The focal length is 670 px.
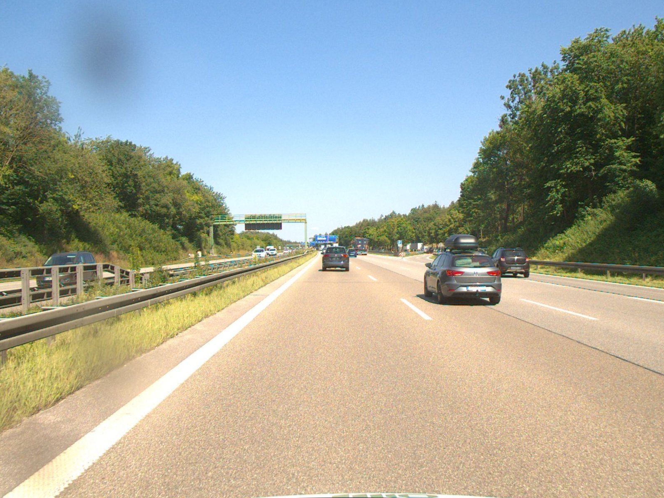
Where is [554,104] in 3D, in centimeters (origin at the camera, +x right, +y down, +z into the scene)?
(1808, -1120, 5388)

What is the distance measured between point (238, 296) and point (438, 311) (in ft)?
19.7

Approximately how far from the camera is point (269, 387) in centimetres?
726

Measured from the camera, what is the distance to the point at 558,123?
183 feet

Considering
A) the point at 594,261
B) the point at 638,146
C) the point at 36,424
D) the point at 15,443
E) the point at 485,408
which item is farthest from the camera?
the point at 638,146

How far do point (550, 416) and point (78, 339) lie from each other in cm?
605

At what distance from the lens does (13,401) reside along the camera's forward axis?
19.6ft

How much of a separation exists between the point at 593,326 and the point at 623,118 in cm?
5399

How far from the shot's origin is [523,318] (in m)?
14.5

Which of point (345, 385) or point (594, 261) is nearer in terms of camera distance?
point (345, 385)

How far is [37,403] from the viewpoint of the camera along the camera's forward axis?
240 inches

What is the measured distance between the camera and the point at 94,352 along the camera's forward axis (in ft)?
26.8

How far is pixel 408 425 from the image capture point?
5738 mm

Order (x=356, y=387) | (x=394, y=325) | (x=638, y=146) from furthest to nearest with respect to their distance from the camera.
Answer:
(x=638, y=146), (x=394, y=325), (x=356, y=387)

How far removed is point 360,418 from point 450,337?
18.5 ft

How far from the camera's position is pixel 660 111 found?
36.8 meters

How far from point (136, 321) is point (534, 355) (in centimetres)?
606

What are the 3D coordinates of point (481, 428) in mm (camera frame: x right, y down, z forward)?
(1263, 1442, 5643)

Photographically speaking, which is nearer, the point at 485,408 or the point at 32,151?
the point at 485,408

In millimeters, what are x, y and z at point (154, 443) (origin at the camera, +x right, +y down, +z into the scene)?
(-1354, 1414, 5159)

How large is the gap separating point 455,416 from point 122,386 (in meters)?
3.59

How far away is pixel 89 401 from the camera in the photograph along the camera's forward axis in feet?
21.5

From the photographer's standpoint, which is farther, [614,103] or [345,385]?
[614,103]
